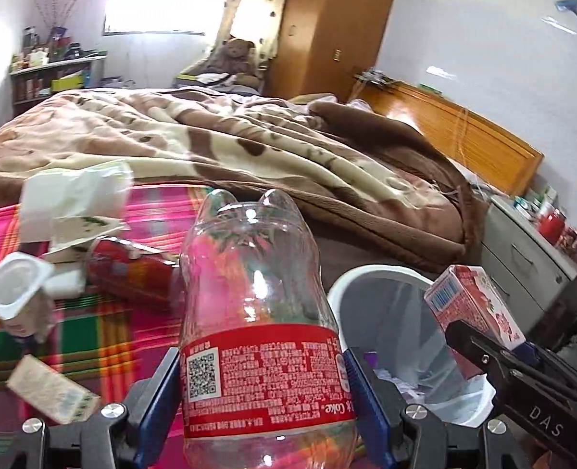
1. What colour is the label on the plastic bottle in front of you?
Red with white text
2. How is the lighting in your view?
Bright daylight, with the window overexposed
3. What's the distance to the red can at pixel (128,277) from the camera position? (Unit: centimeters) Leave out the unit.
21.4
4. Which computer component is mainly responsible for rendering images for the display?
The graphics processing unit (GPU)
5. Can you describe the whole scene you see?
I see a bedroom with a bed covered by a patterned blanket, and wooden furniture and a bright window behind it. Close to me, a plastic bottle is in front of a plaid cloth with a can, a cup and other packaging on it. A white bin stands to the right, with a small box held above it by a black gripper.
